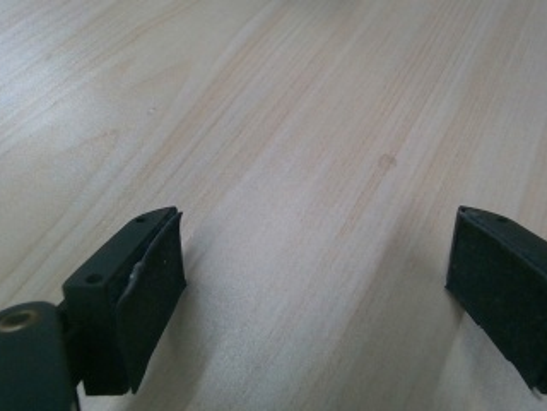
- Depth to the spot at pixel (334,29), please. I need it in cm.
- about 15.9 cm
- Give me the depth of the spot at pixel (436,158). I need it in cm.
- about 12.8 cm
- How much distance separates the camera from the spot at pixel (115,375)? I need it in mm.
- about 66 mm
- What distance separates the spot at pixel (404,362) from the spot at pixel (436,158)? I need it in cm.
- about 6.9 cm
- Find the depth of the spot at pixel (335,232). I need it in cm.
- about 11.6 cm
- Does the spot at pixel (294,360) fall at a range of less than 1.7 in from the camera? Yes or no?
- no
